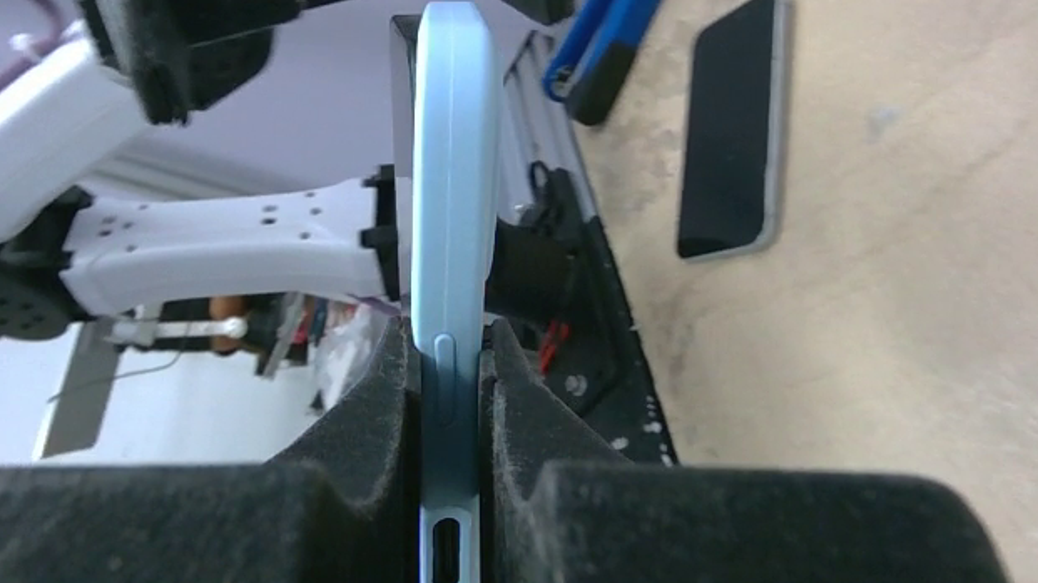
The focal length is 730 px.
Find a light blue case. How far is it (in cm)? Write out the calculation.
Location: (455, 84)
Edges: (412, 322), (482, 324)
Apparent span = sqrt((482 - 412)^2 + (324 - 322)^2) = 70 px
Physical span: about 1.1 cm
Depth = focal length * physical span / apparent span = 730 * 1.1 / 70 = 11.5 cm
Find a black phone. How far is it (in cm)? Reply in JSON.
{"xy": [741, 44], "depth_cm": 40.3}
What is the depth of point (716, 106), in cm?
41.2
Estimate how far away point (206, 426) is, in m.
2.846
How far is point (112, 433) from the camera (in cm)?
274.8
